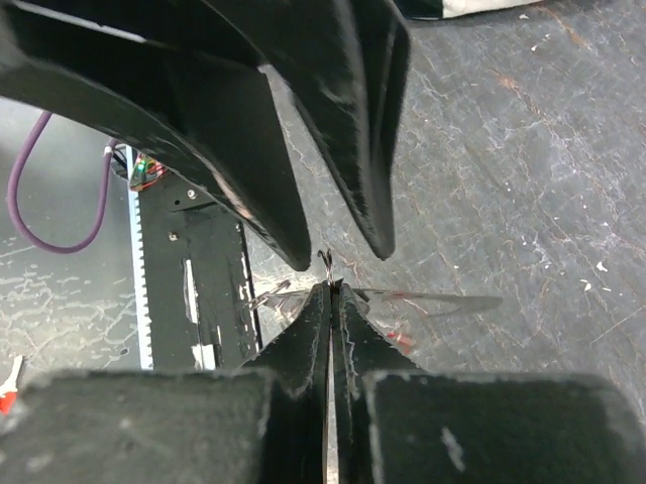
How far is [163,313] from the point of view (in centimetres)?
47.3

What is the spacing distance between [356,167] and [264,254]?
0.364m

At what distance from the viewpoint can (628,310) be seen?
0.406 m

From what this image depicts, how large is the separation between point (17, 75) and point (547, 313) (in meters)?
0.444

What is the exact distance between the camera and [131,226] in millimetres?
511

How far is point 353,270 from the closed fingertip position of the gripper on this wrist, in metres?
0.311

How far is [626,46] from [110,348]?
666 millimetres

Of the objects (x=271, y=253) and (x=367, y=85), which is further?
(x=271, y=253)

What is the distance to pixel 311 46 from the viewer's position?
90 millimetres

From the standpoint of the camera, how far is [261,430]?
1.35 inches

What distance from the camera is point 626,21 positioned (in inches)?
19.44

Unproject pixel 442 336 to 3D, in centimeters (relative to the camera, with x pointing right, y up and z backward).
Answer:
(11.8, -9.3, -42.6)

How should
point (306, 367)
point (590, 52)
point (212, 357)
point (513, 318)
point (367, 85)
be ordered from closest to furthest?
point (306, 367) → point (367, 85) → point (513, 318) → point (212, 357) → point (590, 52)

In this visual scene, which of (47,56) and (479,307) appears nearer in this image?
(47,56)

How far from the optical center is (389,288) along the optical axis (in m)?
0.447

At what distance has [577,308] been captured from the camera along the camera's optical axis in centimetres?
41.4

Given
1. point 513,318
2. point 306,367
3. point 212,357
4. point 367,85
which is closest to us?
point 306,367

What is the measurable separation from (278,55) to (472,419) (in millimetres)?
83

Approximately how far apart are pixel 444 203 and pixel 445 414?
0.454m

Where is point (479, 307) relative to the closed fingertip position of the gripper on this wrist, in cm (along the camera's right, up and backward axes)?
(15.3, -4.8, -27.9)

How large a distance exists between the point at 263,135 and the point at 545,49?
47.9 cm

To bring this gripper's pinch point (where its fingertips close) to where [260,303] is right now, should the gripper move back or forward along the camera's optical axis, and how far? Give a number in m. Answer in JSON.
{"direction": "forward", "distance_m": 0.314}

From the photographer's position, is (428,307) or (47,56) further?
(428,307)

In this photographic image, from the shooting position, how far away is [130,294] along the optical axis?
486mm

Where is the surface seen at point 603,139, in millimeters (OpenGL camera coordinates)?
(302, 110, -458)

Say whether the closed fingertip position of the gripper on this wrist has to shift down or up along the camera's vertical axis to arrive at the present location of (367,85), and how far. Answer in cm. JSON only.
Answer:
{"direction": "up", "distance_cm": 6.5}

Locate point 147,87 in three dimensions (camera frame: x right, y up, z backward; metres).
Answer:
(-0.043, 0.038, -0.108)
